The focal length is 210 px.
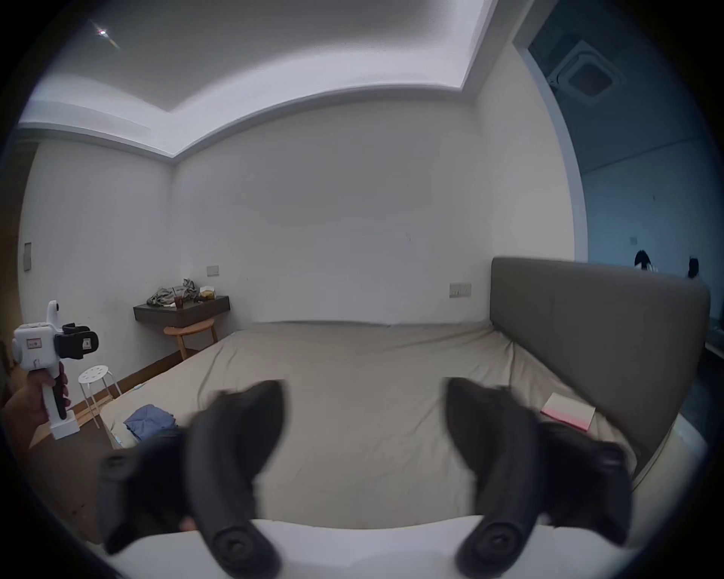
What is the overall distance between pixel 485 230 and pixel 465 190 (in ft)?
1.106

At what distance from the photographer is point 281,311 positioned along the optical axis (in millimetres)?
1732

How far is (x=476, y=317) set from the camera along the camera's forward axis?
1521 mm

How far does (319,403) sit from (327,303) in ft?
3.266

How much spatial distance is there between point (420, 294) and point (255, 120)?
212.4 centimetres

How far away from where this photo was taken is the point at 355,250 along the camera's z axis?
157.1 cm

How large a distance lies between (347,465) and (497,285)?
4.640ft

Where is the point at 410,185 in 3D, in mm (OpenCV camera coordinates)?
(358, -772, 1440)

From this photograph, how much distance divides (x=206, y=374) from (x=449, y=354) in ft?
4.156

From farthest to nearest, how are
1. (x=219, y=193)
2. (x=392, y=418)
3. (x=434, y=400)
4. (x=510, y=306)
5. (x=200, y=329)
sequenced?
(x=219, y=193)
(x=200, y=329)
(x=510, y=306)
(x=434, y=400)
(x=392, y=418)

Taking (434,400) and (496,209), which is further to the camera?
(496,209)

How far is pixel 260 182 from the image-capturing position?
62.11 inches

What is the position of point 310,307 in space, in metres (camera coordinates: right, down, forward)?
(-0.409, 0.138, 1.689)

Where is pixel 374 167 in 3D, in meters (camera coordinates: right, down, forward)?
(0.099, -0.919, 1.451)

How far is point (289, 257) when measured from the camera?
164.7 centimetres

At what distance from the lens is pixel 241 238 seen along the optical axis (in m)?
1.678

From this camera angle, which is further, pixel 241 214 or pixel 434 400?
pixel 241 214

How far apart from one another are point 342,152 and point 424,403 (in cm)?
171.8

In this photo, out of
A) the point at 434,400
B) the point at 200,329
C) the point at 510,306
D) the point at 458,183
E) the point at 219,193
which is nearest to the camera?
the point at 434,400

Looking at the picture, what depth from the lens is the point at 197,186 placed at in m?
1.658

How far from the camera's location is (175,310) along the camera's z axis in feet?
4.025

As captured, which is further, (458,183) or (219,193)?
(219,193)

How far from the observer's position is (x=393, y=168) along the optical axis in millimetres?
1433
